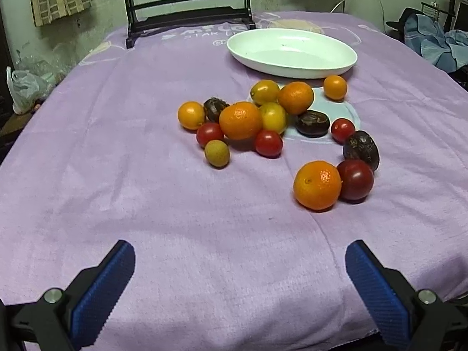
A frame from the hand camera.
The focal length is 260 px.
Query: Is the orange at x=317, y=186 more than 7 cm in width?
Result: no
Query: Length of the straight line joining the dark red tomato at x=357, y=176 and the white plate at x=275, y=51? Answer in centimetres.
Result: 38.8 cm
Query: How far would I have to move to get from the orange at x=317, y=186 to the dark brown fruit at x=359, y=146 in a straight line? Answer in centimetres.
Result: 6.8 cm
